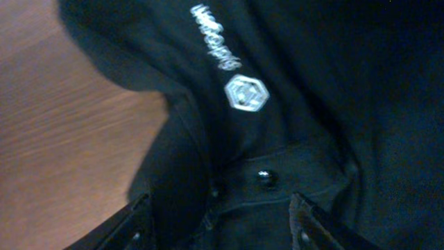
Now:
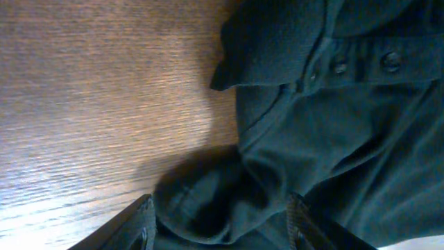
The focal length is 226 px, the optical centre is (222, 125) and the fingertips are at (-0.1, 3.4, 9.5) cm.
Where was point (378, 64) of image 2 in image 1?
[256, 184]
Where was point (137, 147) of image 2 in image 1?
out of view
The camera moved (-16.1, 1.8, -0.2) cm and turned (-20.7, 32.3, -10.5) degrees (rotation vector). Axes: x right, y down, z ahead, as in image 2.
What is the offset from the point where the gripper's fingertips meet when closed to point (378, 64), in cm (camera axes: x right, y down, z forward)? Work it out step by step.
Same point in image 1: (256, 184)
Lens distortion: small
Corrected for the turn = (256, 184) rotated by (20.7, -32.3, 10.5) degrees = (118, 93)
Shift in x = 118 - 378 = -260 px
Pixels from centre = 118 - 222 = -104 px
Depth = (focal length × move right - pixels from centre × move ahead) / shift = (226 × (-16.1) - (-104) × (-0.2)) / (-260) = (-3638.6 - 20.8) / (-260) = -3659.4 / (-260) = 14.1 cm
Right of the camera = (x - centre x) × depth / focal length = (378 - 222) × 14.1 / 226 = 9.7 cm
Down from the camera = (y - centre y) × depth / focal length = (64 - 125) × 14.1 / 226 = -3.8 cm
Offset = (right, down, depth) - fingertips = (9.7, -3.8, 14.1) - (-0.1, 3.4, 9.5) = (9.8, -7.2, 4.6) cm
Is that point where the fingertips would close? no
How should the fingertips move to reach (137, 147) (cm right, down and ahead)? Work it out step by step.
Same point in image 1: out of view, so can't triangulate
Depth ≈ 13.9 cm
Right of the camera = (x - centre x) × depth / focal length = (137 - 222) × 13.9 / 226 = -5.2 cm
Down from the camera = (y - centre y) × depth / focal length = (147 - 125) × 13.9 / 226 = 1.4 cm
Offset = (right, down, depth) - fingertips = (-5.2, 1.4, 13.9) - (-0.1, 3.4, 9.5) = (-5.1, -2.0, 4.4) cm
Is that point where the fingertips would close? no
